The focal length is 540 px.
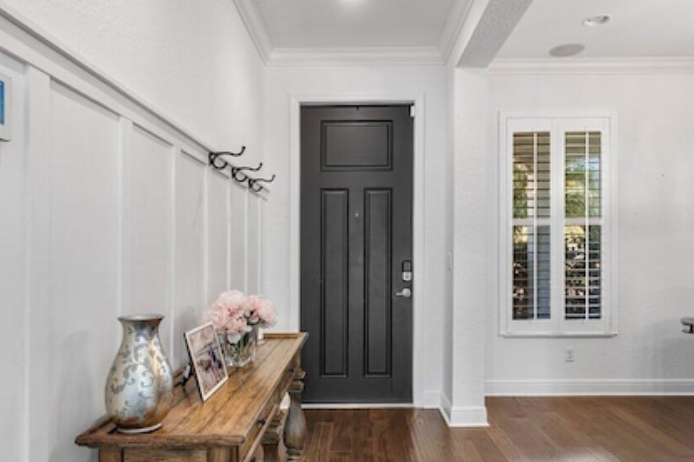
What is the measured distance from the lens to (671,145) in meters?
4.18

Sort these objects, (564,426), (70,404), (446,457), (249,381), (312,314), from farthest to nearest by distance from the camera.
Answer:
(312,314), (564,426), (446,457), (249,381), (70,404)

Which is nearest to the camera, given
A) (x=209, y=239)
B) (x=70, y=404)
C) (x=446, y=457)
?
(x=70, y=404)

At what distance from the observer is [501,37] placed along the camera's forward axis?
312 cm

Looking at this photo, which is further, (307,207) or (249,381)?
(307,207)

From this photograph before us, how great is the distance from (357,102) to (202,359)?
2.87 metres

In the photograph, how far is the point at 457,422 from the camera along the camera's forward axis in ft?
11.2

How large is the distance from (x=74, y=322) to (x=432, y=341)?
2977 millimetres

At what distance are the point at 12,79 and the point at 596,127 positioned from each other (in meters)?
4.14

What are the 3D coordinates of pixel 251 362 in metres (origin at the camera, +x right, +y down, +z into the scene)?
(-0.36, 0.51, 2.06)

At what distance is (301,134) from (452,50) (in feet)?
4.12

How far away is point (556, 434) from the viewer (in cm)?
323

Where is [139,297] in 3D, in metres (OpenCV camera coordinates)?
(-0.61, 0.20, 1.63)

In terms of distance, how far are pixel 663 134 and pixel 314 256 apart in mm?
2960

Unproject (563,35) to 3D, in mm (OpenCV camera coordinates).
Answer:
(1543, -1381, 3800)

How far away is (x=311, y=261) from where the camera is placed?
404cm

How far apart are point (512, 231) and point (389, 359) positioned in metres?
1.43

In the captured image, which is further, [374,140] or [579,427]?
[374,140]

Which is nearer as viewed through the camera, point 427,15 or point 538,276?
point 427,15

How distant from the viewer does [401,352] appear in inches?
156

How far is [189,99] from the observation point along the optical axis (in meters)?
2.19

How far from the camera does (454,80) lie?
3636 millimetres

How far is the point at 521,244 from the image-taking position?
13.8 ft
